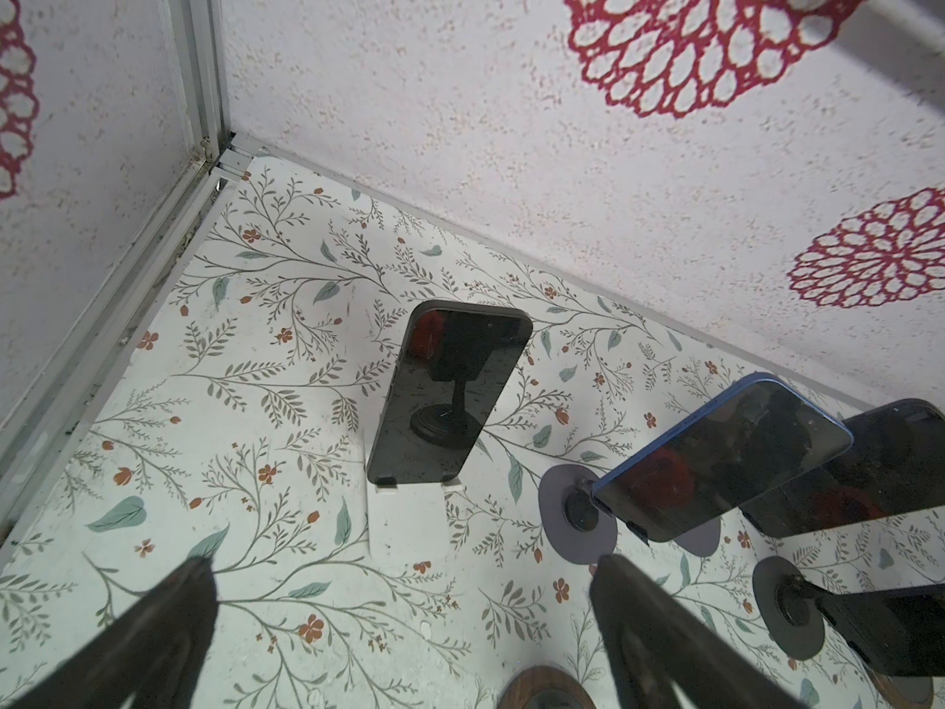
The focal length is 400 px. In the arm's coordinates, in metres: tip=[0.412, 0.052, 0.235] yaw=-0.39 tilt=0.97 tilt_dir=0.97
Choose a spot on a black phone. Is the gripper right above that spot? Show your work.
Black phone: at (446, 394)
Spot straight below the gripper: (327, 570)
Offset right in the image ≈ 0.049 m
Offset up in the image ≈ 0.087 m
Image right, in the arm's axes = (cos(yaw), sin(yaw)) = (cos(-0.39), sin(-0.39)) = (0.925, -0.380)
Image up, in the arm's axes = (-sin(yaw), cos(yaw)) = (0.380, 0.925)
Move = offset right × image right + offset up × image up = 0.049 × (0.925, -0.380) + 0.087 × (0.380, 0.925) = (0.078, 0.062) m
Target = tip + move = (0.412, 0.052) + (0.078, 0.062) = (0.490, 0.114) m
Distance to move = √(0.078² + 0.062²) = 0.100 m
Lined up (within 0.02 m)? 0.100 ≥ 0.02, so no
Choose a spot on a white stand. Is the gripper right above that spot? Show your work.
White stand: at (407, 520)
Spot straight below the gripper: (327, 570)
Offset right in the image ≈ 0.057 m
Offset up in the image ≈ 0.031 m
Image right, in the arm's axes = (cos(yaw), sin(yaw)) = (cos(-0.39), sin(-0.39)) = (0.925, -0.380)
Image up, in the arm's axes = (-sin(yaw), cos(yaw)) = (0.380, 0.925)
Move = offset right × image right + offset up × image up = 0.057 × (0.925, -0.380) + 0.031 × (0.380, 0.925) = (0.065, 0.007) m
Target = tip + move = (0.412, 0.052) + (0.065, 0.007) = (0.477, 0.059) m
Distance to move = √(0.065² + 0.007²) = 0.065 m
Lined up (within 0.02 m)? 0.065 ≥ 0.02, so no
